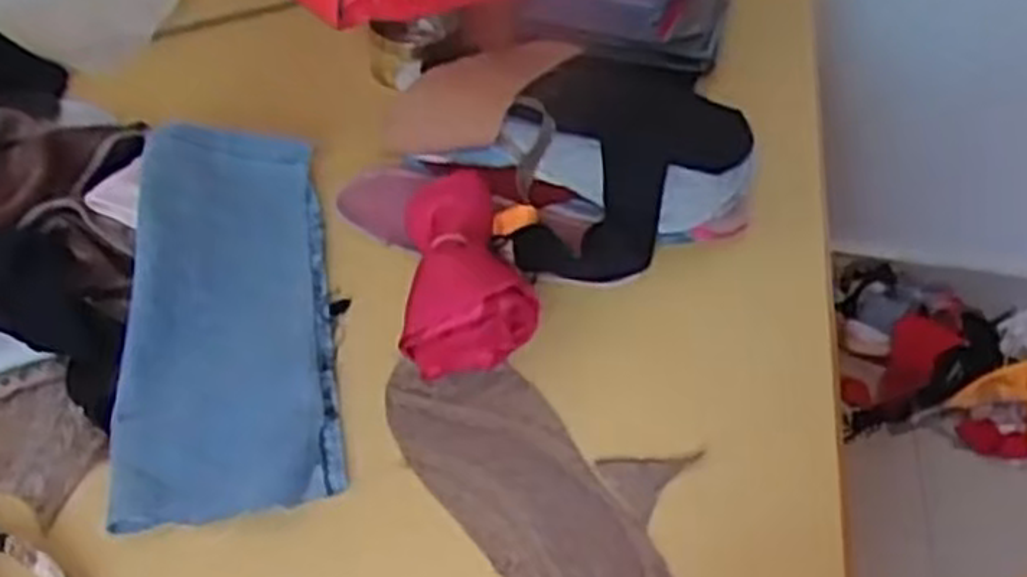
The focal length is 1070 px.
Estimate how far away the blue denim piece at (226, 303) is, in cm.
61.5
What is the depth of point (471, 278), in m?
0.598
